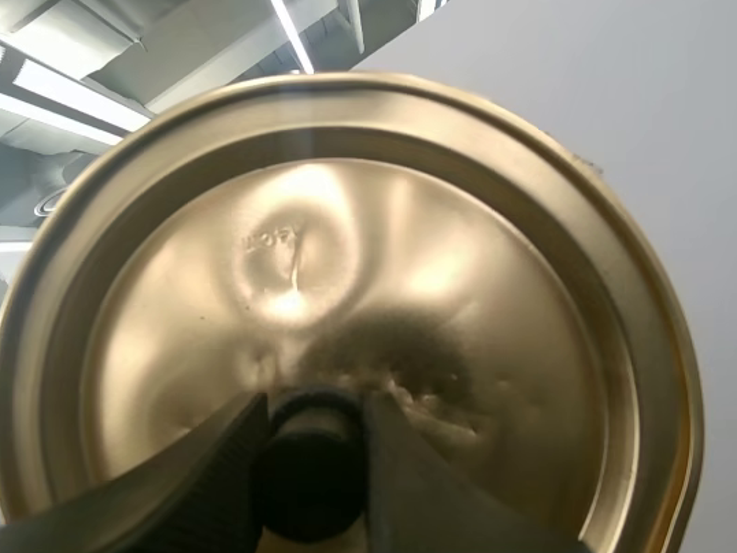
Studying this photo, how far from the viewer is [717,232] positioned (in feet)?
1.022

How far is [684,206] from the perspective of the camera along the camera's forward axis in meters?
0.310

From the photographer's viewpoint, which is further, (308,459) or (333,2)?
(333,2)

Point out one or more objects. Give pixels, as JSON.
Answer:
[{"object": "lid", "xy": [337, 258]}]

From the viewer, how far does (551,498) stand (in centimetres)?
14.2

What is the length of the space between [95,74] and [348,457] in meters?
2.233

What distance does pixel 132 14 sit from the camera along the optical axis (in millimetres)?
1804

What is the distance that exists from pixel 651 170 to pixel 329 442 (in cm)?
28.0

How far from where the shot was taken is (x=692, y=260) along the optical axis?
0.315m

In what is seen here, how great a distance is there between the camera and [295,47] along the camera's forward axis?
2.317m

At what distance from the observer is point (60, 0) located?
163.7 cm

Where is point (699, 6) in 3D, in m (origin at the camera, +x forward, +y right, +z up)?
(0.309, 0.194, 0.159)

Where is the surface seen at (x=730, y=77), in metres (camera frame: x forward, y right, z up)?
(0.305, 0.210, 0.116)

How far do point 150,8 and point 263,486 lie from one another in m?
2.087

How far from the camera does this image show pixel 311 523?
0.365 feet

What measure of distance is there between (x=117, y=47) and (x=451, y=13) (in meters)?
1.938

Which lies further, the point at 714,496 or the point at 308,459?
the point at 714,496

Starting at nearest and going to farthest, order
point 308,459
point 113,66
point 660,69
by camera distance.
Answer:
point 308,459
point 660,69
point 113,66
